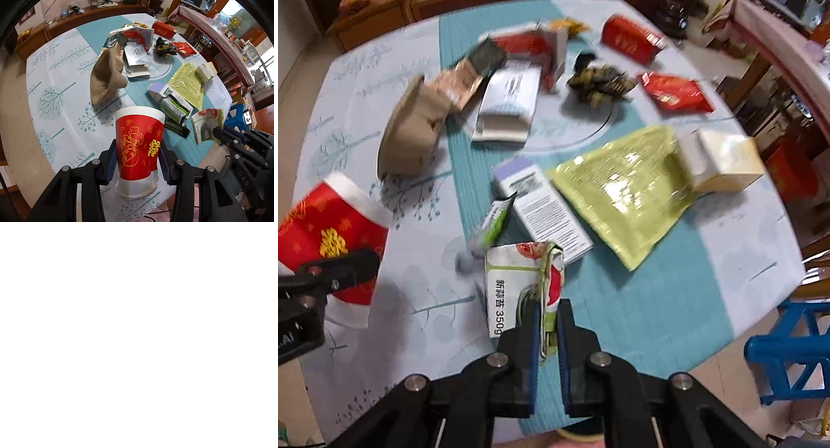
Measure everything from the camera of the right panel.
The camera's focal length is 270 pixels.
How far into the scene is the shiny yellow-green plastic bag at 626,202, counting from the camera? approx. 22.9 cm
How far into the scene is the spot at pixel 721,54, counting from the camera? approx. 158.2 cm
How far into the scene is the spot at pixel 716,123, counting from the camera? approx. 31.2 cm
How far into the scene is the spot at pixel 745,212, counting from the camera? approx. 26.6 cm
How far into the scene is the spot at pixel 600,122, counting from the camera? approx. 28.6 cm
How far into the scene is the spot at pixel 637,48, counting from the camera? approx. 32.0 cm
